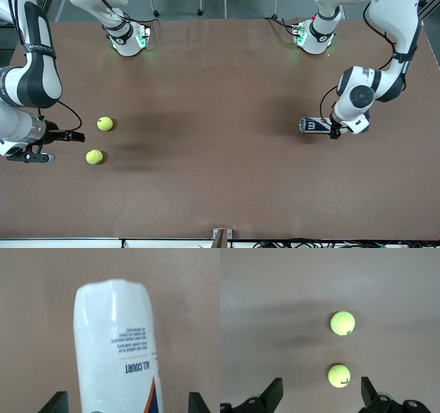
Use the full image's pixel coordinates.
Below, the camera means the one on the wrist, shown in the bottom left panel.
How do I reposition the tool tip sideways and up or down so it's aimed at the can at pixel (116, 356)?
0.9 cm left, 4.0 cm up
